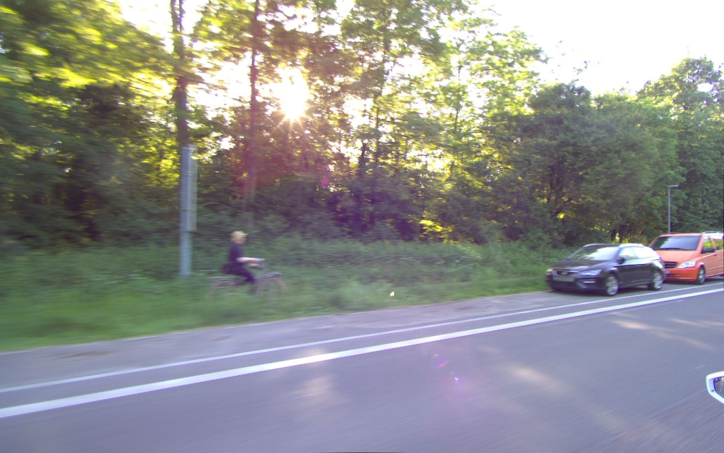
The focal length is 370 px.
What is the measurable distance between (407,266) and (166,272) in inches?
327

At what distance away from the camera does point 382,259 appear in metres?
14.5

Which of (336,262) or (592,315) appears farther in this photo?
(336,262)

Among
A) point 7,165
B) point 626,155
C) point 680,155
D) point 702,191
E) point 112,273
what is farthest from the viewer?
point 680,155

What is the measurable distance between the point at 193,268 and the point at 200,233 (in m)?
2.21

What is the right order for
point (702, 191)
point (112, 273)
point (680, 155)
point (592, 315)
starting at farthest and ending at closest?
point (680, 155) > point (702, 191) > point (112, 273) > point (592, 315)

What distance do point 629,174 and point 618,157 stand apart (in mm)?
1873

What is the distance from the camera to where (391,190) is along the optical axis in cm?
1790

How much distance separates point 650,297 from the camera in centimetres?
952

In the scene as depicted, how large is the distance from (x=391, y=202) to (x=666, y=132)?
2326cm

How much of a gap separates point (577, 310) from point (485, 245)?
10520mm

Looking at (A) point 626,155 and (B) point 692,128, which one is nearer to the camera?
(A) point 626,155

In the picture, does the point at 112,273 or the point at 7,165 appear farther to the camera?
the point at 7,165

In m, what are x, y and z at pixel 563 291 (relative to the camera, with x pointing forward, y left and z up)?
(10.80, -5.78, -1.73)

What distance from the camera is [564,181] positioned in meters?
23.1

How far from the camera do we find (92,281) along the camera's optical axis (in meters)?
9.72

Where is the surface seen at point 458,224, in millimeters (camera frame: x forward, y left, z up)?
(20646, -5202, 260)

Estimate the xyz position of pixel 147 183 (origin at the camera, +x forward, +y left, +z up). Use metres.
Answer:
(18.94, 11.09, 2.23)

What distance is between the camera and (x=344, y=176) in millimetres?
21052

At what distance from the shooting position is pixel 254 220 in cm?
1949

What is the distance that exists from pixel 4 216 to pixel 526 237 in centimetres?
2325

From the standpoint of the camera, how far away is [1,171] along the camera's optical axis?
11997mm

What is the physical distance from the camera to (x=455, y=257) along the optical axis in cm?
1644
